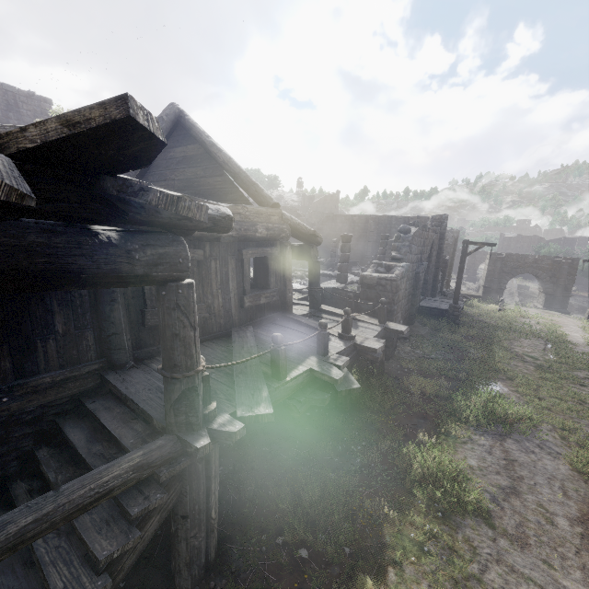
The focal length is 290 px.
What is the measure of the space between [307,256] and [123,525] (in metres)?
8.18

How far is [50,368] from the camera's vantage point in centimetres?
416

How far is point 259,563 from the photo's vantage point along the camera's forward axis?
4117mm

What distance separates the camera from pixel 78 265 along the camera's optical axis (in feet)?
7.82

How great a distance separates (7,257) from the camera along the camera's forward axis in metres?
2.02

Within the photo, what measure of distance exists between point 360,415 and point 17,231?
24.2 feet

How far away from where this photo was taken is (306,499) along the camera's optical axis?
4.81 m

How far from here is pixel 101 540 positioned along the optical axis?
289cm

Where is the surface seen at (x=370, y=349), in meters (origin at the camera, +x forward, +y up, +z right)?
(7.12, -1.32, 1.84)

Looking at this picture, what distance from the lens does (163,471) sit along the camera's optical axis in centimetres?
317

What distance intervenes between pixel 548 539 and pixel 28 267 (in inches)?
293

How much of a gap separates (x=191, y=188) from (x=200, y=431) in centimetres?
830

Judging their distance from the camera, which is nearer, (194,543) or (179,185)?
(194,543)

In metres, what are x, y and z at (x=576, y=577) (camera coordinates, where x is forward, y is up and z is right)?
(4.03, -3.87, 3.86)

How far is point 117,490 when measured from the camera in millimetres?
2854

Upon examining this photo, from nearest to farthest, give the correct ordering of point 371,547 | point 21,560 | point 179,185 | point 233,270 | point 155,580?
point 21,560 < point 155,580 < point 371,547 < point 233,270 < point 179,185

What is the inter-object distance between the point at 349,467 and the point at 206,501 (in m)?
3.11

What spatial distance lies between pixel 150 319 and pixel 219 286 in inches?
68.2

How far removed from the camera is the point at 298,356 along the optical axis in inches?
239

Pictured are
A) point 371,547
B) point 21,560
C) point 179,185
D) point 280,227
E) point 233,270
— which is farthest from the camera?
point 179,185

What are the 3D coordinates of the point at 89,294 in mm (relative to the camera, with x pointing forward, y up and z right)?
(4480, -7, -3115)

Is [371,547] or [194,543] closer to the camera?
[194,543]

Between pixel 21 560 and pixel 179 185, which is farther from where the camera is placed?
pixel 179 185
